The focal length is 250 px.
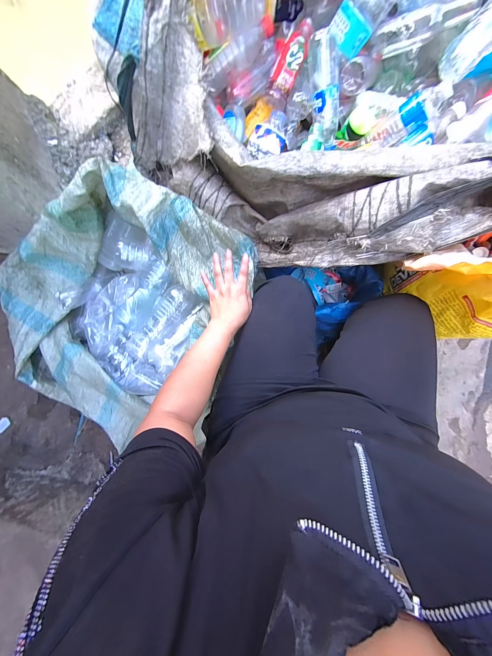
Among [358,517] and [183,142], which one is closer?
[358,517]

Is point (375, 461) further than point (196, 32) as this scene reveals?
No

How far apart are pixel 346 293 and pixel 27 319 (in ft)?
3.207

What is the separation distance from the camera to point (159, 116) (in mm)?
544

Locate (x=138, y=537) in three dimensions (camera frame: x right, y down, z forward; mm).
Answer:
(-69, 134, 157)

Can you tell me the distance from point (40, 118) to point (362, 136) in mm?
1390

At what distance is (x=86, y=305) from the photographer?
2.454 ft

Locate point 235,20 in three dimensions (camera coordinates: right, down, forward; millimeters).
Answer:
(-23, -655, 524)

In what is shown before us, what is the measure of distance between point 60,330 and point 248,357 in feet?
2.034

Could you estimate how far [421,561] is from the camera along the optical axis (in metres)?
0.163

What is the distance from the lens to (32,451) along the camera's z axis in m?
1.067

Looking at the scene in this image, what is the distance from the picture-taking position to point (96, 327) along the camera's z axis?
27.84 inches

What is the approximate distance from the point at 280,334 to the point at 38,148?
1290mm

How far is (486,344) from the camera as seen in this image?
91.3 cm

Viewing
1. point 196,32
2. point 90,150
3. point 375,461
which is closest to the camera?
point 375,461

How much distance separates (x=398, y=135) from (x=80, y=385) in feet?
3.373

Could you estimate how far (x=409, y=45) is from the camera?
0.537 metres

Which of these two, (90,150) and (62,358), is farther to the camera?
(90,150)

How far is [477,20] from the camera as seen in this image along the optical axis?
0.426 m

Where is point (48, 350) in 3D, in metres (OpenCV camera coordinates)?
(-0.582, 0.067, 0.722)

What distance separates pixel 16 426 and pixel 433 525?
147.5 cm

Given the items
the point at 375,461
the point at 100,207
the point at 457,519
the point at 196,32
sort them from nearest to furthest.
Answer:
the point at 457,519, the point at 375,461, the point at 196,32, the point at 100,207

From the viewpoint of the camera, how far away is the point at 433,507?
0.627 feet
